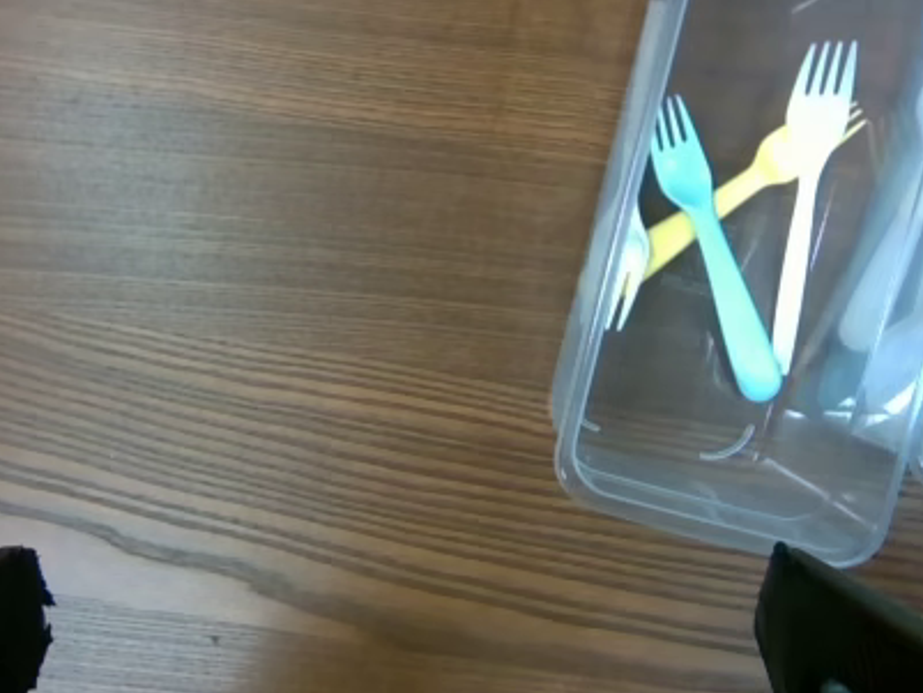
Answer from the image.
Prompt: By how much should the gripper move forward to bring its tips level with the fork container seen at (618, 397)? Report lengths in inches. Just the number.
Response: 10.3

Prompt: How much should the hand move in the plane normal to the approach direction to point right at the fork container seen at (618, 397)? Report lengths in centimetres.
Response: 11.0 to the right, 13.5 down

